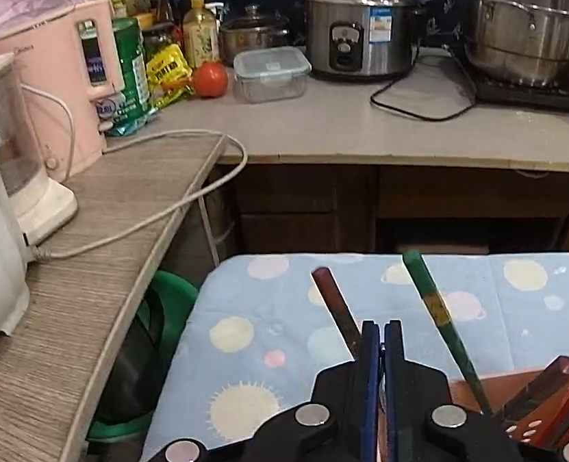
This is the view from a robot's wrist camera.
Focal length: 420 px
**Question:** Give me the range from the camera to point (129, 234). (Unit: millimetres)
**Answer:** 464 millimetres.

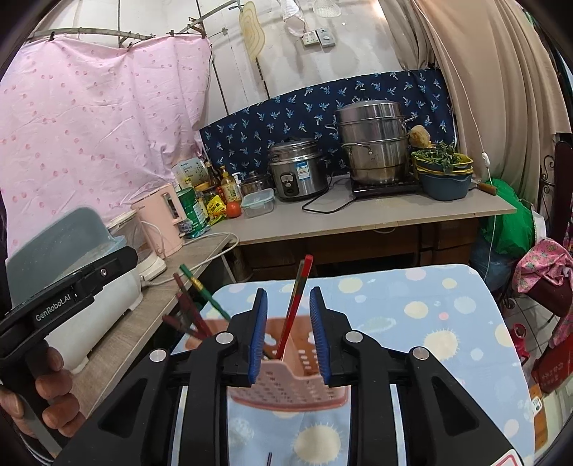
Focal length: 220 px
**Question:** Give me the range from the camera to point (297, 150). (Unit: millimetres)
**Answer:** 888 millimetres.

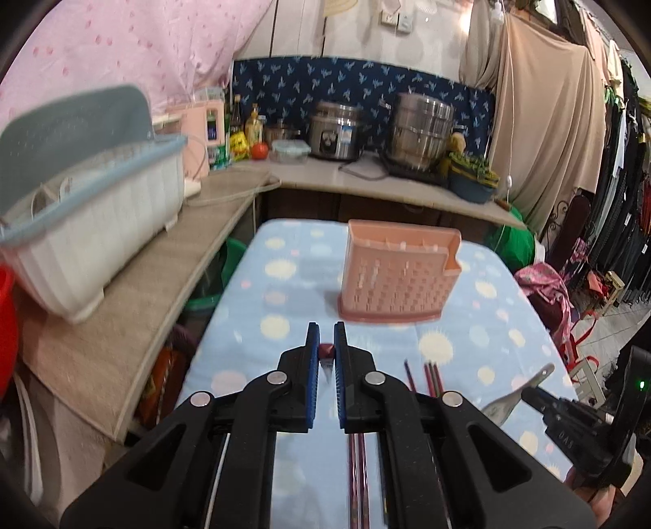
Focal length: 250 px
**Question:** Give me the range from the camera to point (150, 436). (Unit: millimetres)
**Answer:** 42 millimetres.

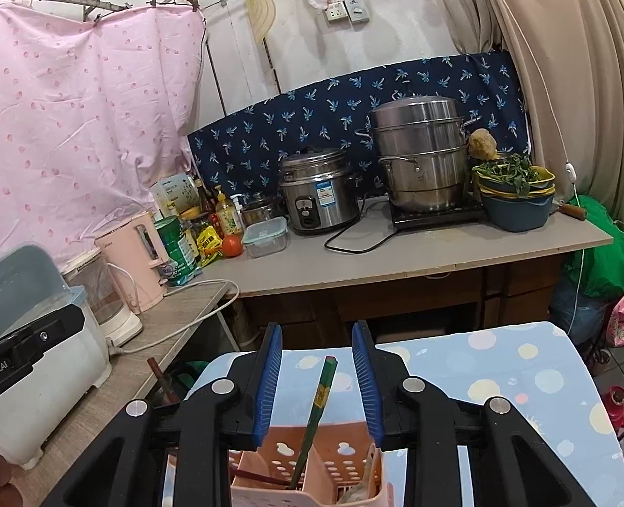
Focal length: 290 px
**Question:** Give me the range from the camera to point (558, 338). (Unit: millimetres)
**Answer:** 330 millimetres.

